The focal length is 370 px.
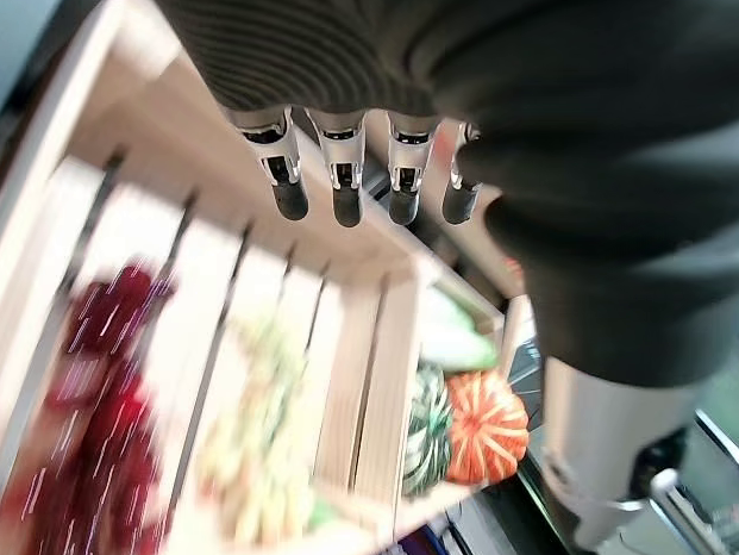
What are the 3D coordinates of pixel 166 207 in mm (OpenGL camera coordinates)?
(-200, 68, -379)

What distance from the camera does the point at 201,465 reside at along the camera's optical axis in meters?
0.403

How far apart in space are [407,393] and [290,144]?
0.441 m

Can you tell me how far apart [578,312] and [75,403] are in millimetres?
387

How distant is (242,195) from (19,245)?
264 millimetres

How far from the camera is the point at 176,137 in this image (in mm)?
374

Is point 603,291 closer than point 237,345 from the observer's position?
Yes

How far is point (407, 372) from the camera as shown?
0.520m

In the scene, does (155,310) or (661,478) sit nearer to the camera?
(661,478)

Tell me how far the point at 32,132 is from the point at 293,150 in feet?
0.542

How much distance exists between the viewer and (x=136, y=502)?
12.12 inches

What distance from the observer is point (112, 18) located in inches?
8.59

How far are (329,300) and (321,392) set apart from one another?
14.2 centimetres

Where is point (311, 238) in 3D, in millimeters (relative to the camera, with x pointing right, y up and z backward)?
(-83, 54, -540)

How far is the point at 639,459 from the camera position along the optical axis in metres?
0.091

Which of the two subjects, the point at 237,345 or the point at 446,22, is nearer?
the point at 446,22

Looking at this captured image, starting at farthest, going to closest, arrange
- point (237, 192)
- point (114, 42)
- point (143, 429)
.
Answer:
1. point (237, 192)
2. point (143, 429)
3. point (114, 42)

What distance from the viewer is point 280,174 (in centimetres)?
14.3

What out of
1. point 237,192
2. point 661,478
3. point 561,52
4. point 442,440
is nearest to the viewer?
point 561,52

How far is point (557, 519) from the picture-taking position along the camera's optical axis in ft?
0.463

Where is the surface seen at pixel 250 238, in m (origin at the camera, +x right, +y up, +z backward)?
(-0.144, 0.046, -0.460)

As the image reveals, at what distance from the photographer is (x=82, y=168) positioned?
323mm

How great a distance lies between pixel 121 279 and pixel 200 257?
79 mm
